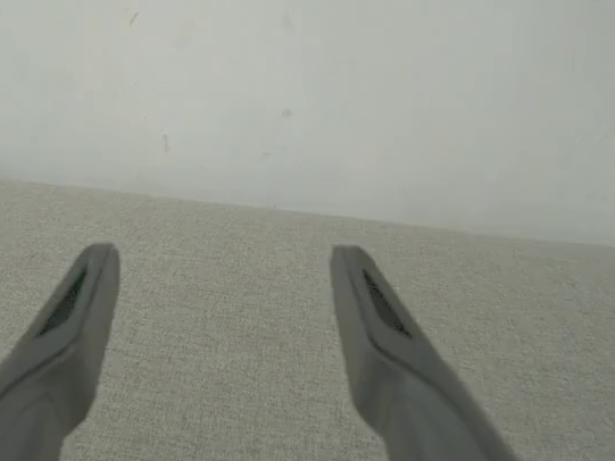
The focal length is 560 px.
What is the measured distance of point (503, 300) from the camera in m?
0.397

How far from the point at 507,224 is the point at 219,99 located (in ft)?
1.060

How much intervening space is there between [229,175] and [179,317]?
0.291 m

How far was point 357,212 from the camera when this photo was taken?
2.023 feet

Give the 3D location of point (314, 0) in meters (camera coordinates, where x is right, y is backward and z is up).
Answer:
(0.006, -0.490, 0.204)

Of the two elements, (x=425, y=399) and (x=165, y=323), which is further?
(x=165, y=323)

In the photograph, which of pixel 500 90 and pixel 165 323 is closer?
pixel 165 323

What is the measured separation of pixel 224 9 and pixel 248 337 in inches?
12.49

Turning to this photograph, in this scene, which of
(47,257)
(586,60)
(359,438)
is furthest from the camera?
(586,60)

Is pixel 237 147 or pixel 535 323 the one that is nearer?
pixel 535 323

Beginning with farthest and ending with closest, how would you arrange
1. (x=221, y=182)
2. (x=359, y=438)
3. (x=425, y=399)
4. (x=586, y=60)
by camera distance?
(x=221, y=182)
(x=586, y=60)
(x=359, y=438)
(x=425, y=399)

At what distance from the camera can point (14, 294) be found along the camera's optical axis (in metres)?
0.326

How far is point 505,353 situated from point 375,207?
283 millimetres

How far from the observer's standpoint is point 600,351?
14.37 inches

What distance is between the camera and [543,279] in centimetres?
43.0

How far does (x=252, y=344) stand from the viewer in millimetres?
322

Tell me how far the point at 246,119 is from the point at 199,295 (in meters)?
0.260

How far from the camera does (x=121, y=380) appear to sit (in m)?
0.285

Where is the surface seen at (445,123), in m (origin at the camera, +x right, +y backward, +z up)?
(0.129, -0.552, 0.103)

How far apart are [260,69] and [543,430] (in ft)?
1.231

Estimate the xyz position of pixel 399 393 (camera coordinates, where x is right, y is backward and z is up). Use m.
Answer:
(0.012, -0.079, -0.022)

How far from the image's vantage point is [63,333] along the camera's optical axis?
85mm

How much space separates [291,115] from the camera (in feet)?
1.822
